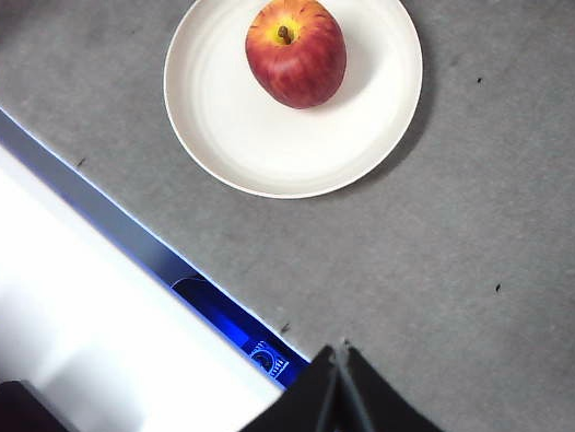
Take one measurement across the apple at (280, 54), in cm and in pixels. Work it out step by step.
Real span ~ 7.1 cm
Edges: (246, 54), (345, 54)
Apparent span = 345 - 246 = 99 px
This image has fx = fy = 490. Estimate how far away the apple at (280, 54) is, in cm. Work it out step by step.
Distance from the camera = focal length * real span / apparent span = 490 * 7.1 / 99 = 35.1 cm
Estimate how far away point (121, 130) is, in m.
0.410
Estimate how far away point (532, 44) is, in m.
0.394
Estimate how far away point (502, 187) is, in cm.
37.8
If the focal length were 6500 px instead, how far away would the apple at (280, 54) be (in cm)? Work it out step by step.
Distance from the camera = focal length * real span / apparent span = 6500 * 7.1 / 99 = 466.2 cm
